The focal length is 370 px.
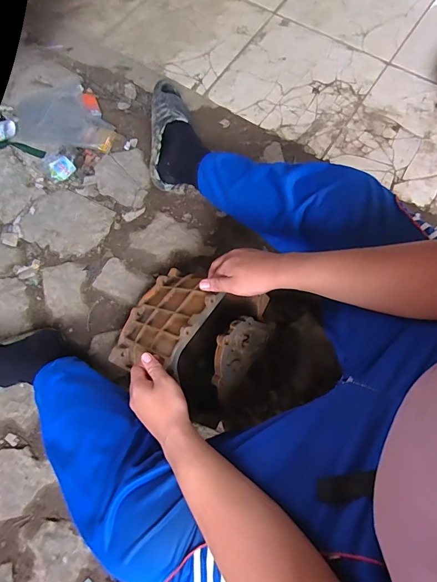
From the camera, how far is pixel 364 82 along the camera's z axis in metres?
1.086

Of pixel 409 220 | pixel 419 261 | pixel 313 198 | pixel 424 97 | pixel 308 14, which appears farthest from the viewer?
pixel 308 14

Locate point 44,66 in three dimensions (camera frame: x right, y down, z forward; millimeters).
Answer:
(-524, -676, 1098)

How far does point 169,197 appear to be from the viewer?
39.58 inches

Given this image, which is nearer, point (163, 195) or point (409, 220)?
point (409, 220)

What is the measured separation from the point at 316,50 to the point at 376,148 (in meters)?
0.383

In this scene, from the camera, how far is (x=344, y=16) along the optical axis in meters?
1.152

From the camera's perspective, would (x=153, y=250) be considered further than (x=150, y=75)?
No

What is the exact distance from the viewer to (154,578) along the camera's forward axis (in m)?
0.453

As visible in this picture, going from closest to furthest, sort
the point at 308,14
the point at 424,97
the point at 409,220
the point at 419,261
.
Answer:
1. the point at 419,261
2. the point at 409,220
3. the point at 424,97
4. the point at 308,14

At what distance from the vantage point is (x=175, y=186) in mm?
978

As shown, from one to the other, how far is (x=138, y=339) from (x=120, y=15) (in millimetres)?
1101

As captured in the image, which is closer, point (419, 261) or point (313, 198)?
point (419, 261)

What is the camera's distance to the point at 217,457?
46.8 centimetres

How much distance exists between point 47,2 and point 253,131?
836 mm

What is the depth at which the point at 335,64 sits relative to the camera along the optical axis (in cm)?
110.1

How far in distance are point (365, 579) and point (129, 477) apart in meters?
0.309

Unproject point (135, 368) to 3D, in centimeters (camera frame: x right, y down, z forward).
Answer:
(-13.3, 12.3, 58.3)

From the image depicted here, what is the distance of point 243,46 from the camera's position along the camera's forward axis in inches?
44.32

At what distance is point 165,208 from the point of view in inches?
38.81

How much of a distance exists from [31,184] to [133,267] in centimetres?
38.9

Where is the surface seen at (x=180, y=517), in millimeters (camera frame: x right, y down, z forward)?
(-47, 284, 457)

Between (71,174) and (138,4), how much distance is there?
0.665 m
